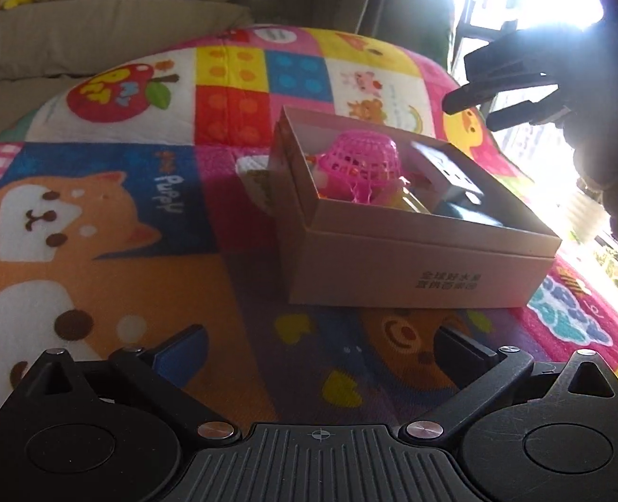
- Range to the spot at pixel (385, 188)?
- about 26.7 cm
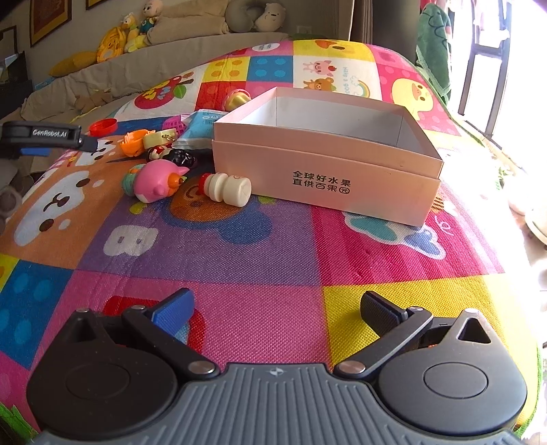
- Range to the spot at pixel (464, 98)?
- about 216.3 cm
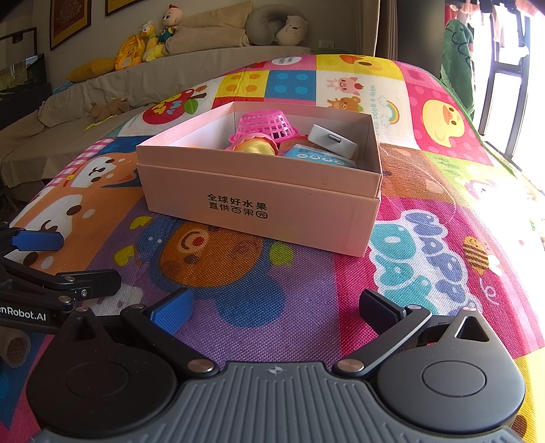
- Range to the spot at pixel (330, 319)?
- about 14.3 cm
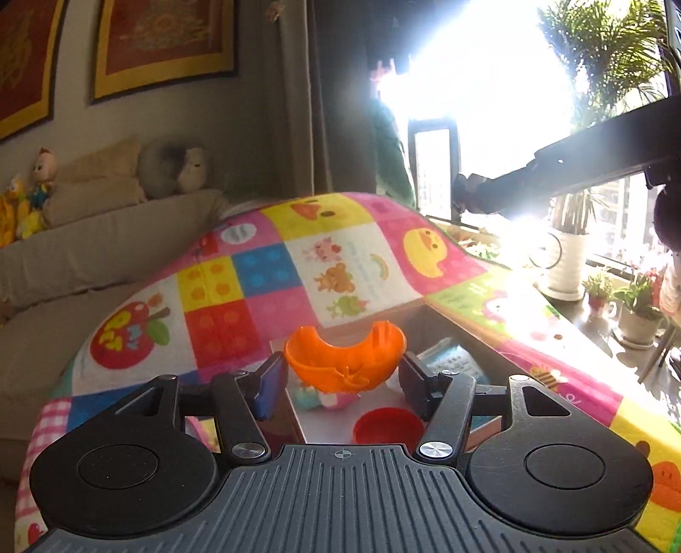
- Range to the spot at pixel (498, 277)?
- about 61.6 cm
